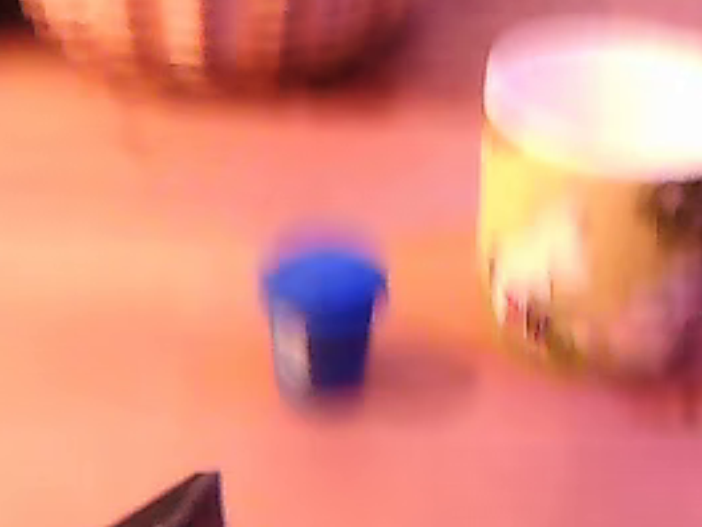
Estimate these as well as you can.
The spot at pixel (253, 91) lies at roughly 504 mm from the camera.
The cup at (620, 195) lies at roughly 314 mm from the camera.
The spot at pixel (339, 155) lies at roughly 463 mm from the camera.
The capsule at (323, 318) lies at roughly 316 mm from the camera.
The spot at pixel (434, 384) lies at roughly 352 mm from the camera.
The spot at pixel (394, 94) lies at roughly 508 mm from the camera.
